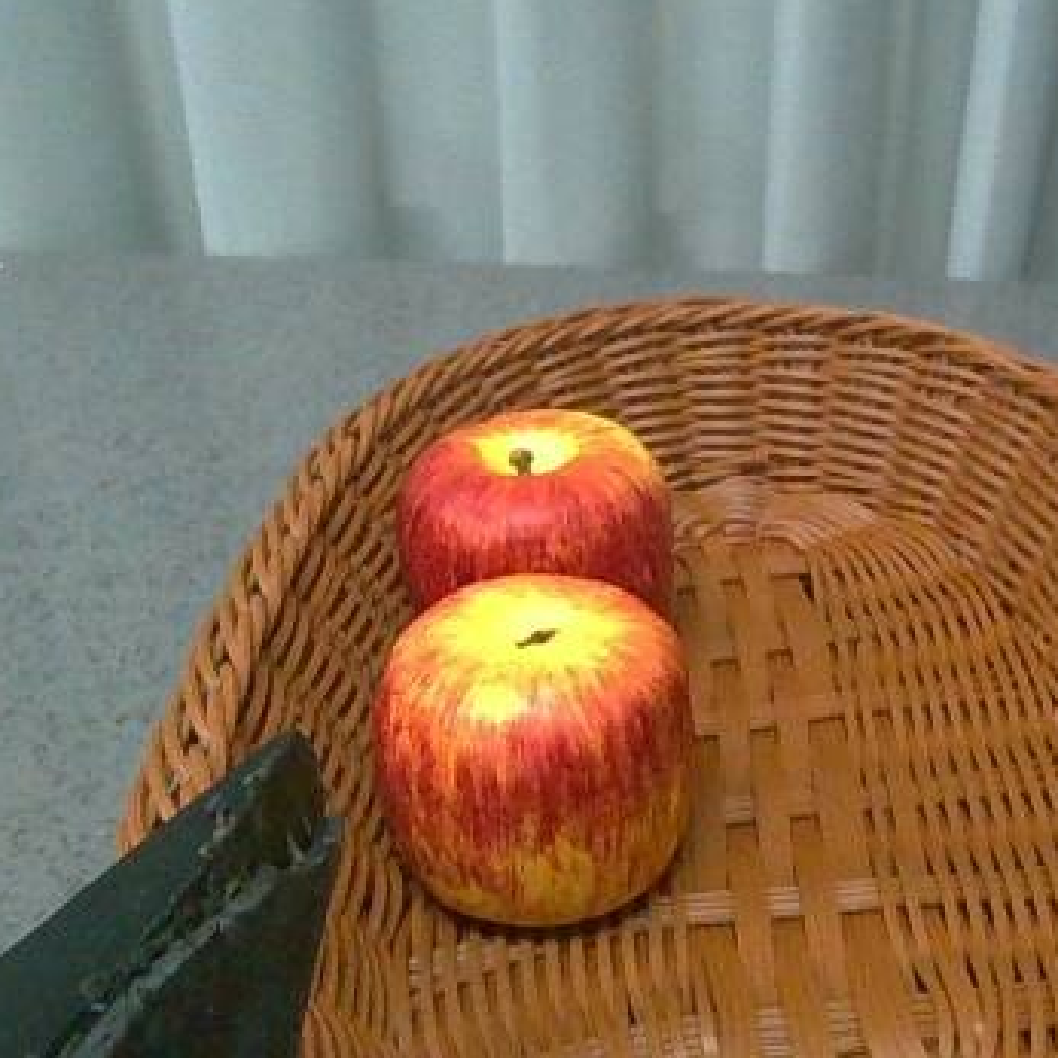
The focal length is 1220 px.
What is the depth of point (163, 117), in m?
0.664
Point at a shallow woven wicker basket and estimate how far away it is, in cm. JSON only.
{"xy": [989, 934], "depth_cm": 26.0}
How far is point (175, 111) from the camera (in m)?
0.664
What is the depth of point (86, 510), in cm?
42.8
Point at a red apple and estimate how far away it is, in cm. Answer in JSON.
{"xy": [529, 489], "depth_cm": 29.7}
